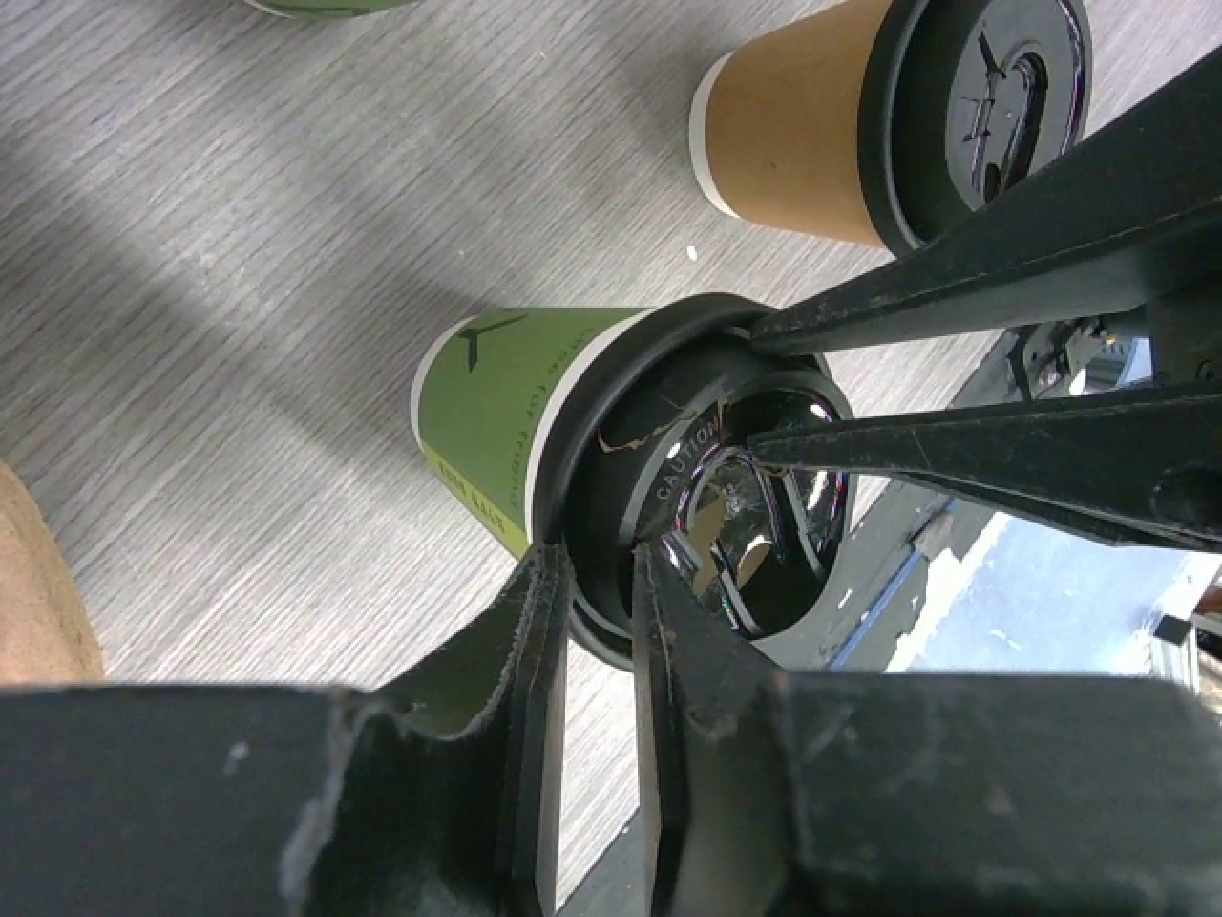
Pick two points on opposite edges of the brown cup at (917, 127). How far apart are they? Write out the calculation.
Actual span ≈ 12.4 cm
Edge pixels: (690, 127), (1081, 127)
Span in the image = 1081 − 690 = 391 px
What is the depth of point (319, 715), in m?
0.034
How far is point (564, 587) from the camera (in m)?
0.128
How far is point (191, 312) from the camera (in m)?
0.198
